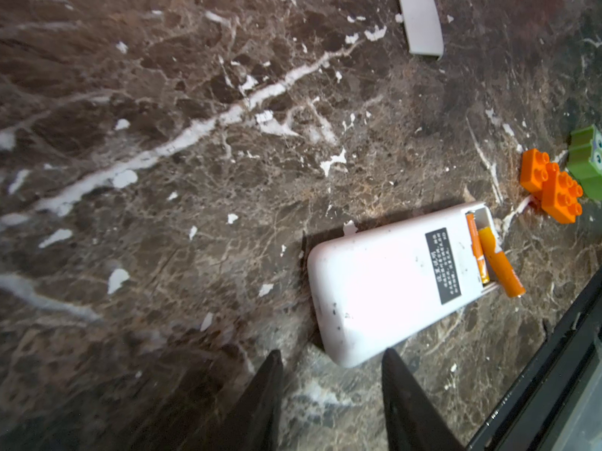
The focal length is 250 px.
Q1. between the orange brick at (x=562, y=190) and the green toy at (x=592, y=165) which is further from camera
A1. green toy

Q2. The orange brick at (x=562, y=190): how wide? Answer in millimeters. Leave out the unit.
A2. 32

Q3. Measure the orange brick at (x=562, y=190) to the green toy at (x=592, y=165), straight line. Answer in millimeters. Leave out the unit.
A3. 76

